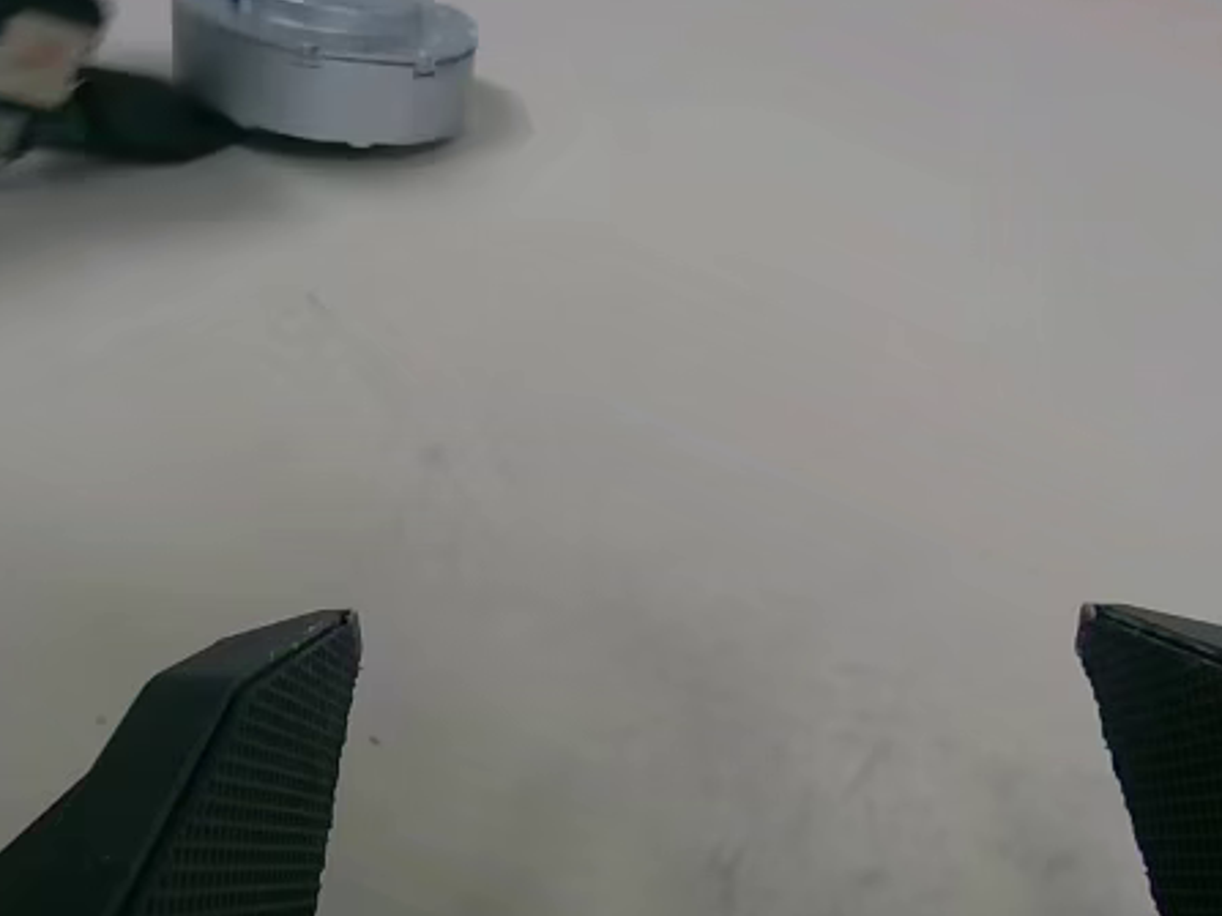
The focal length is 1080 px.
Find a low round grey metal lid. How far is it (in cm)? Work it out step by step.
Position in the image: (329, 50)
Endpoints: (173, 30), (471, 67)
Apparent size = sqrt((471 - 173)^2 + (67 - 30)^2) = 300 px
Physical size ≈ 8.5 cm
Distance from the camera = focal length * physical size / apparent size = 1080 * 8.5 / 300 = 30.6 cm
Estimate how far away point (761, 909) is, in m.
0.156
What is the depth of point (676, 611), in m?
0.194
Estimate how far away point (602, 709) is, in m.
0.177
